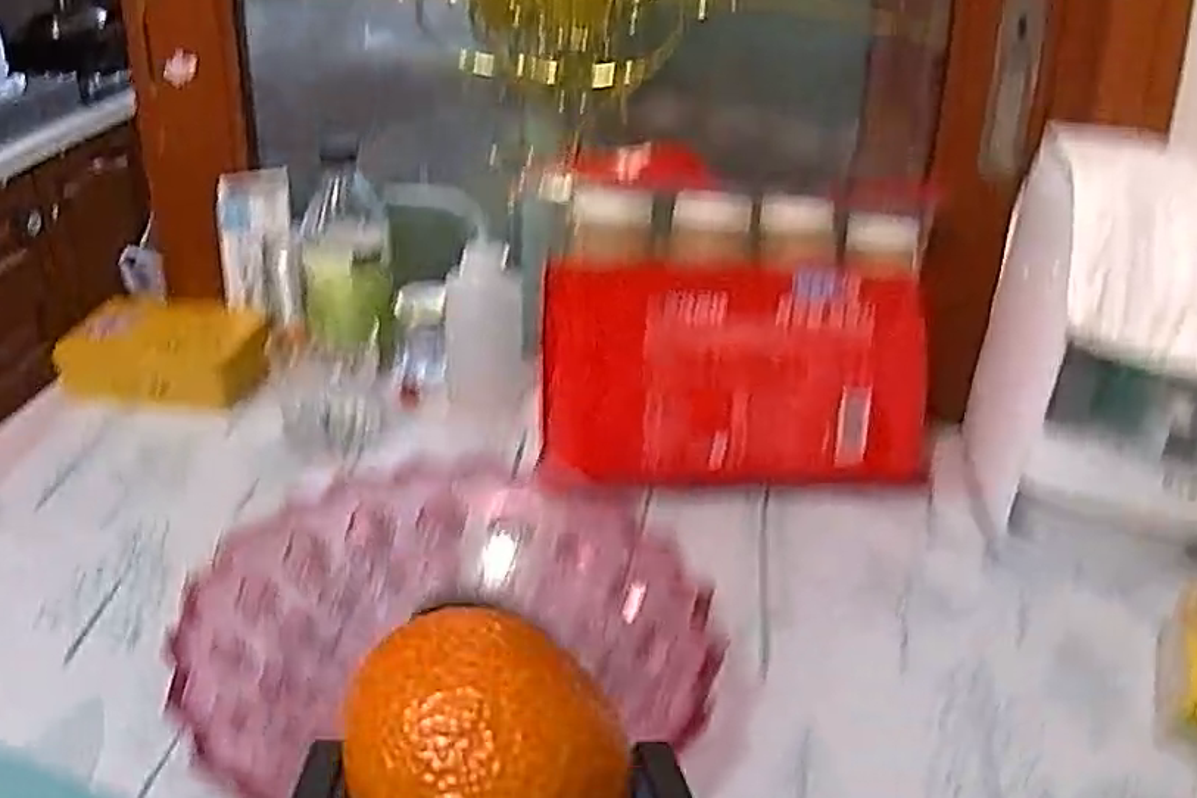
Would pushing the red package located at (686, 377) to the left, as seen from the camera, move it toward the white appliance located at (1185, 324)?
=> no
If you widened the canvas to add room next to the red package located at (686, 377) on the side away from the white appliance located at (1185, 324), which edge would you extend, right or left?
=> left
